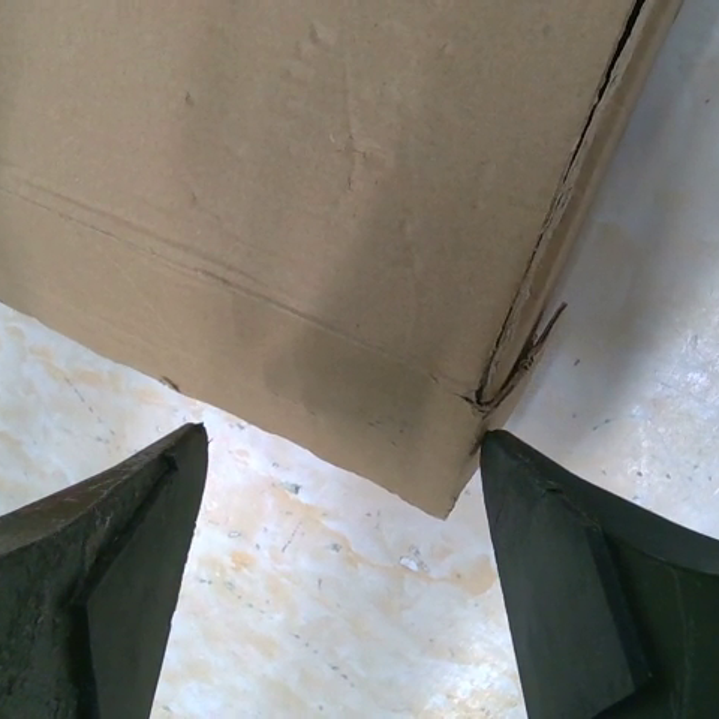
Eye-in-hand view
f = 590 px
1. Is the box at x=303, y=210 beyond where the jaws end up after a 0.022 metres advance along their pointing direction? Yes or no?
Yes
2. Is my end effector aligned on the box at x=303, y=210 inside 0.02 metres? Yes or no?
No
